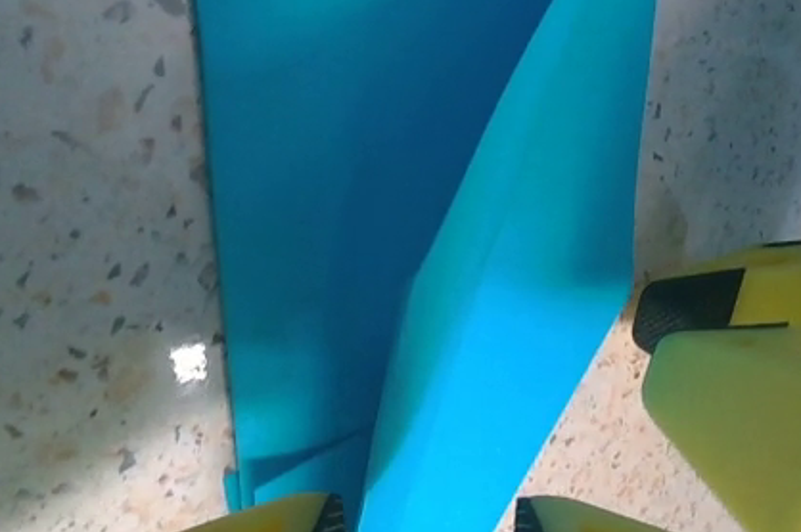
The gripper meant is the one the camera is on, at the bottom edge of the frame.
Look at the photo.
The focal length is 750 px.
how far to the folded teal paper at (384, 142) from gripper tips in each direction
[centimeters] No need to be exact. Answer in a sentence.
The folded teal paper is 1 cm left, 4 cm up and 4 cm forward.

